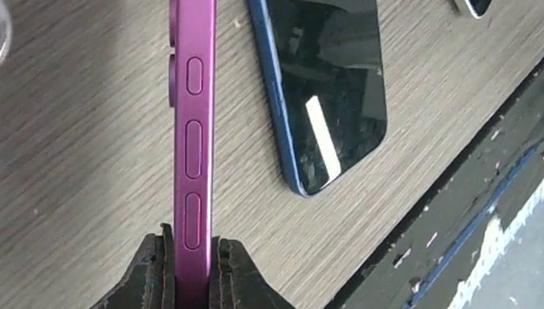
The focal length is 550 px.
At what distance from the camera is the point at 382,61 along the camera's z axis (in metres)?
0.293

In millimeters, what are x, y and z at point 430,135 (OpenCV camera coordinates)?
(95, -11, 348)

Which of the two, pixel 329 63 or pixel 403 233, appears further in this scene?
pixel 403 233

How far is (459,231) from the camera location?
1.353ft

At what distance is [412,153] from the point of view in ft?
1.110

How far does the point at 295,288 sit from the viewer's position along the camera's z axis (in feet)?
0.952

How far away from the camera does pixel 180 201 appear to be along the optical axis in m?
0.106

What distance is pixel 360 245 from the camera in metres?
0.324

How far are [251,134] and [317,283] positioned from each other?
10.9 cm

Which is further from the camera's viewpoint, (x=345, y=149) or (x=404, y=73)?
(x=404, y=73)

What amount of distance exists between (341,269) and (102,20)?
204 millimetres

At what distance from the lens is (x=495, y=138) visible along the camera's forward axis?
414mm

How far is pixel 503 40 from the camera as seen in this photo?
0.383 metres

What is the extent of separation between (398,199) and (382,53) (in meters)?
0.096

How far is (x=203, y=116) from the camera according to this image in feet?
0.347

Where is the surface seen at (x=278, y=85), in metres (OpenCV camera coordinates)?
(0.002, -0.029, 0.229)

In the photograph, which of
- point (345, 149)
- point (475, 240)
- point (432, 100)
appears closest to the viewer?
point (345, 149)

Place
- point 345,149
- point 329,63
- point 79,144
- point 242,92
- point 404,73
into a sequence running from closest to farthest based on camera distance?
1. point 79,144
2. point 242,92
3. point 329,63
4. point 345,149
5. point 404,73

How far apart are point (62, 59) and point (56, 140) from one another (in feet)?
0.087

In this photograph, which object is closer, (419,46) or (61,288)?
(61,288)

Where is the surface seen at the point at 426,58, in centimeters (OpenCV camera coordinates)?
(8.6, -5.4, 32.2)

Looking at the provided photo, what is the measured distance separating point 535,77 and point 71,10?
1.232 ft

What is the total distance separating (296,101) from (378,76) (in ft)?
0.194
